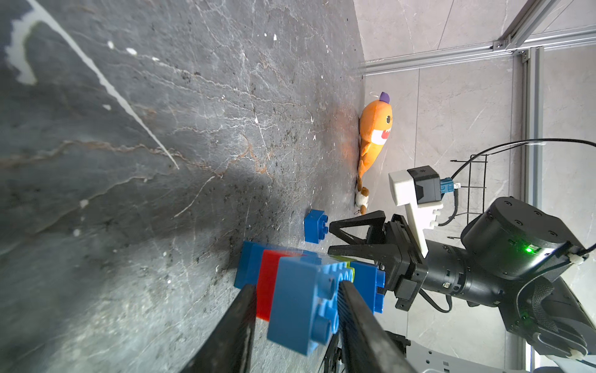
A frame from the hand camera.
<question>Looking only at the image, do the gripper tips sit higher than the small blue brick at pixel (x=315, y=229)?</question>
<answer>no</answer>
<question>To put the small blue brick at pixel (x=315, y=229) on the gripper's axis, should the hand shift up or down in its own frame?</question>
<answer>down</answer>
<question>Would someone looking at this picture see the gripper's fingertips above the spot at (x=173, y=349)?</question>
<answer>yes</answer>
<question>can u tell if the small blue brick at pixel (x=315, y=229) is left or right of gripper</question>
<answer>right</answer>
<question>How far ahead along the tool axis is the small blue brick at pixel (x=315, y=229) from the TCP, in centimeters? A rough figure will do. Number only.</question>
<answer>15</answer>
